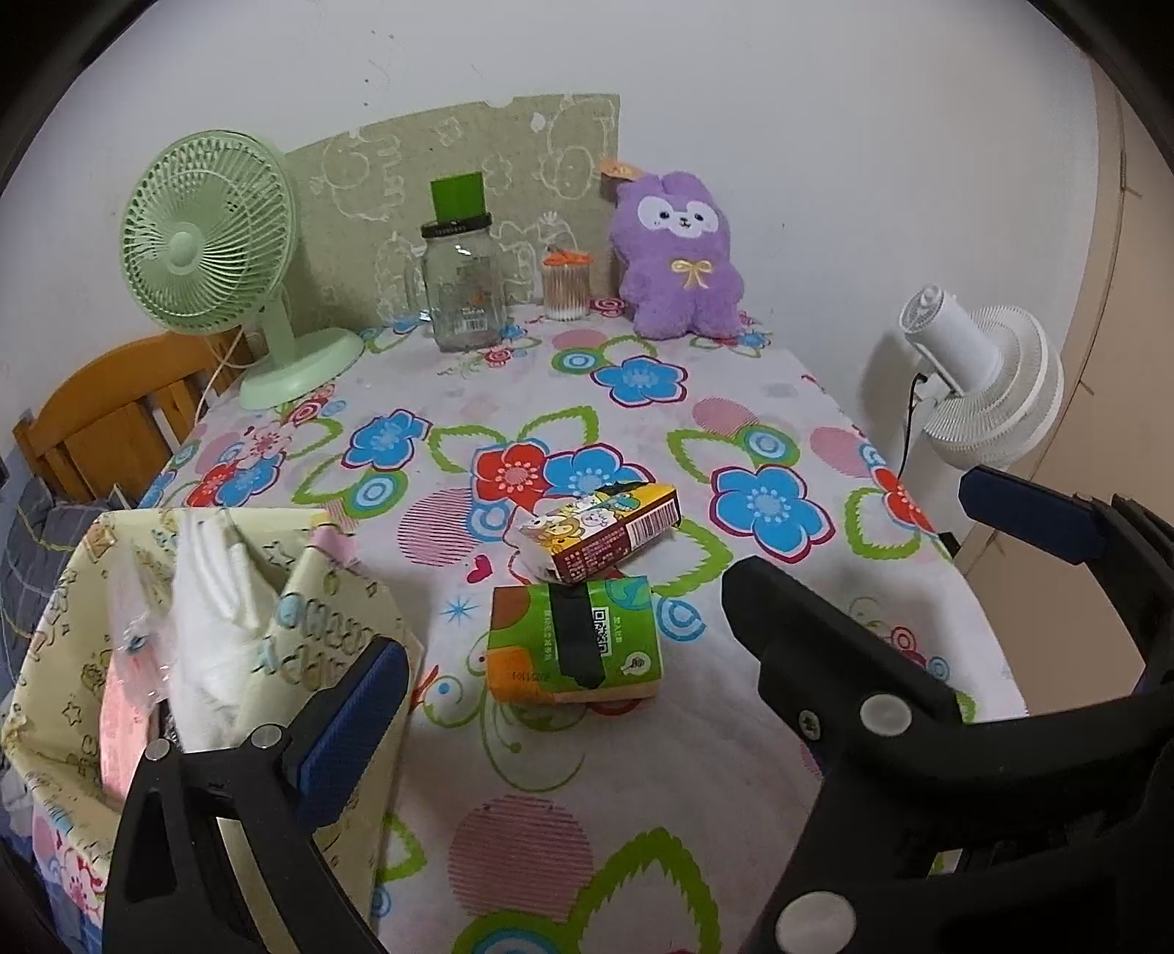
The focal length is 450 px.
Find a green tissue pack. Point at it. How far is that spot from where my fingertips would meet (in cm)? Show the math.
Where the fingertips would meet: pixel (590, 630), depth ≈ 13.1 cm
Green tissue pack: pixel (574, 637), depth ≈ 18.7 cm
Ahead = object depth - fingertip depth = 18.7 - 13.1 = 5.6 cm
Right of the fingertips ≈ -0.7 cm
Down from the fingertips ≈ 1.8 cm
Straight-line distance = √(ahead² + right² + down²) = √(5.6² + (-0.7)² + 1.8²) = 5.9 cm
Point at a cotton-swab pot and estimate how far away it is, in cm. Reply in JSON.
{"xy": [566, 287], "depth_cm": 46.4}
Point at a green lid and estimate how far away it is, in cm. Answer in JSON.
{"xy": [458, 197], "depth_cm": 33.6}
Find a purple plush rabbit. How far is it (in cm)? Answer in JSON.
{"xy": [678, 257], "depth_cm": 40.6}
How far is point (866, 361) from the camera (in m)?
0.646
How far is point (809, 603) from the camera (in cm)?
6.8
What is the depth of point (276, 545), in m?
0.140
